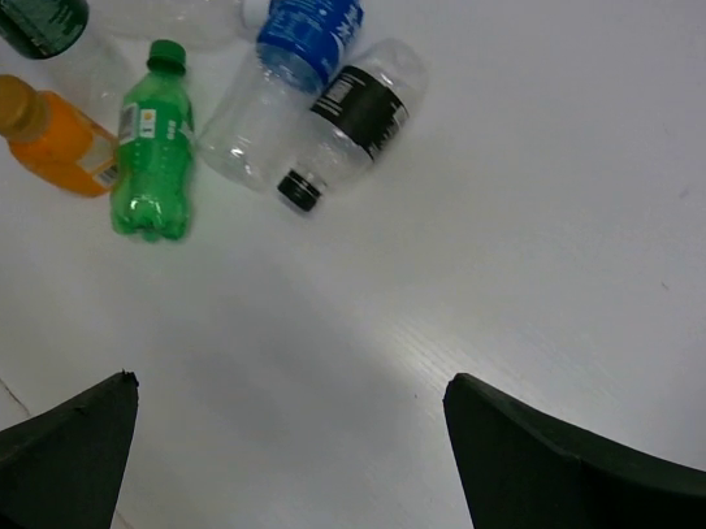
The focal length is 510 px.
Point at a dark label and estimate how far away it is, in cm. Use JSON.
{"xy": [358, 103], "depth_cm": 35.5}
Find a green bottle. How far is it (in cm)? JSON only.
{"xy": [150, 204], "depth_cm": 38.5}
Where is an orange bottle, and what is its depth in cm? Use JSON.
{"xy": [69, 150], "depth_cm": 38.0}
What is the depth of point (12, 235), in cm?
45.8
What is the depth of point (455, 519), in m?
0.370
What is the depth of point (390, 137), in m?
0.376
